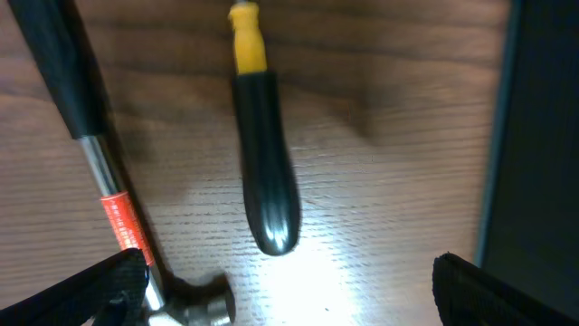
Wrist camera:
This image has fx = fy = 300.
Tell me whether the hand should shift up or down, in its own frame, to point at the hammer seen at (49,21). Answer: Shift up.
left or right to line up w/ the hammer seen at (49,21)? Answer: Confirmed: left.
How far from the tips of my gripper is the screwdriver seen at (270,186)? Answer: Looks like 3.3cm.
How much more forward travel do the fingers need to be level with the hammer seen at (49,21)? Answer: Still 4.3cm.
